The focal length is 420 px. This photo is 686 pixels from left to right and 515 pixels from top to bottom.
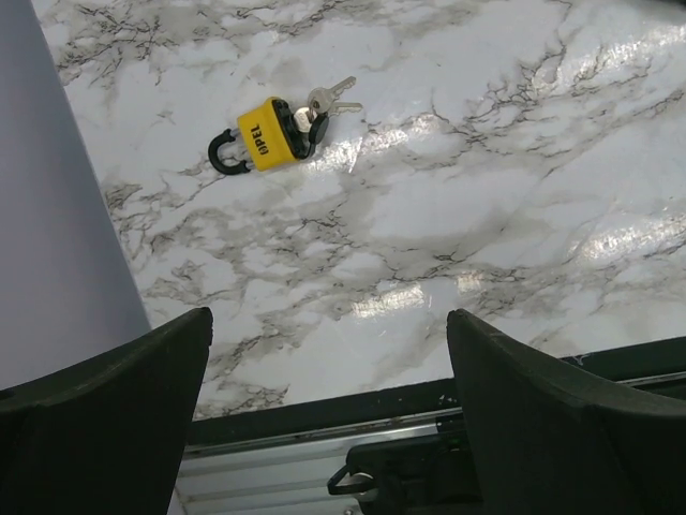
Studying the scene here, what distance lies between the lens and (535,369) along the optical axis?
0.288 feet

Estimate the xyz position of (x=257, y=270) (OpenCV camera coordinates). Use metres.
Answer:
(-0.077, 0.007, 0.365)

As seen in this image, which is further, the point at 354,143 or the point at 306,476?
the point at 306,476

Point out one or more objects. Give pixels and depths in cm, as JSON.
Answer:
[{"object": "yellow keyed padlock", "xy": [262, 148], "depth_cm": 31.6}]

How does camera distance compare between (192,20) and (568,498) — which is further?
(192,20)

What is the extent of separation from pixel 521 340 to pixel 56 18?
1.545 ft

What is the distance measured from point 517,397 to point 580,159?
0.27 metres

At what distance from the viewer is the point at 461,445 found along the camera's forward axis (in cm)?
35.1

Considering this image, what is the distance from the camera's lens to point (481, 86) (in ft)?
0.99

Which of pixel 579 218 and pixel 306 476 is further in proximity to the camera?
pixel 306 476

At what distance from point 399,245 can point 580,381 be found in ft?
0.85

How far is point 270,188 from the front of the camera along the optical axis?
34.8cm

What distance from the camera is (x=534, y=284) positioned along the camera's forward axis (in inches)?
12.69

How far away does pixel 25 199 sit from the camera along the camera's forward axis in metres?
0.34

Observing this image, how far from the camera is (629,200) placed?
0.975ft

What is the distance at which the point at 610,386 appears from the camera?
0.258ft

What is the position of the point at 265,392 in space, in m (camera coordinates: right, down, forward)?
(-0.075, 0.120, 0.390)

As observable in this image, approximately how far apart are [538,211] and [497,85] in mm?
96
